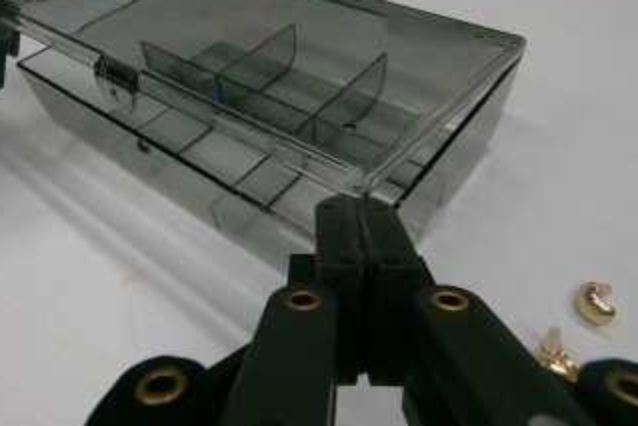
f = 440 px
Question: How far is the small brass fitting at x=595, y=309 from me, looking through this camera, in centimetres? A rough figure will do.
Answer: 14

